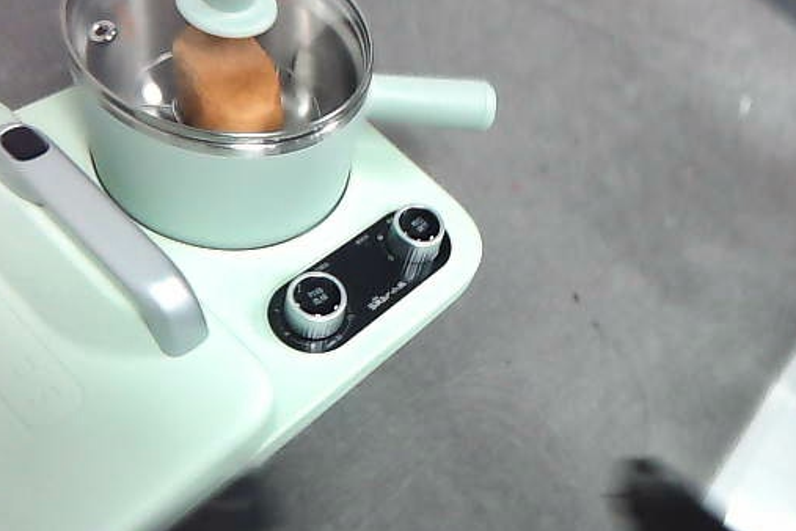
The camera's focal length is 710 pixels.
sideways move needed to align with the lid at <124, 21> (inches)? It's 6.7in left.
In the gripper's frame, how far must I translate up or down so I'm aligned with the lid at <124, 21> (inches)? Shift 3.2in up.
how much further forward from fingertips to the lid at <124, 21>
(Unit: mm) About 297mm, forward only.
